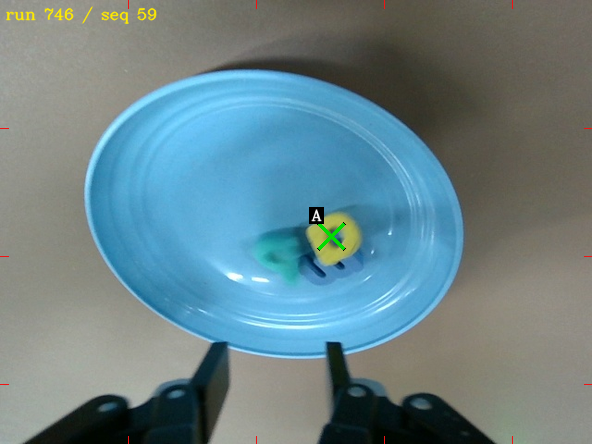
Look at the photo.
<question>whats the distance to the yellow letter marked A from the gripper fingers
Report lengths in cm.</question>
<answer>About 7.1 cm.</answer>
